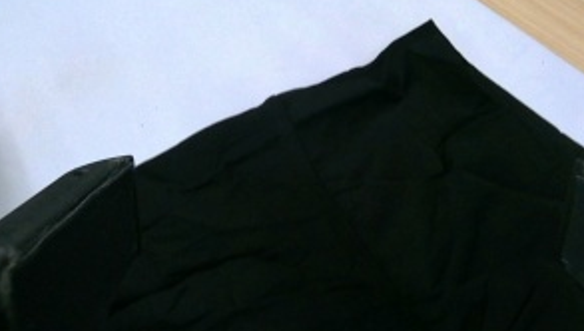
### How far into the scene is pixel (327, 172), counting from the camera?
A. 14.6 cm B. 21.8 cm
B.

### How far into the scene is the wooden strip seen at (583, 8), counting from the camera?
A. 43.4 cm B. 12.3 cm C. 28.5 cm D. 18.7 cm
C.

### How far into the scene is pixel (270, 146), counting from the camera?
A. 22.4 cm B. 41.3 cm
A.

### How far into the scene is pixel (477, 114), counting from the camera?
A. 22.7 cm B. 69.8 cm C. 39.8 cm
A.

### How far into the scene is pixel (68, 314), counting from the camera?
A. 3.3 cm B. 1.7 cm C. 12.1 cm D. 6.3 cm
D.

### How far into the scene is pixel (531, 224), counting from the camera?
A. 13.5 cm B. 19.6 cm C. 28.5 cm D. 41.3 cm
B.

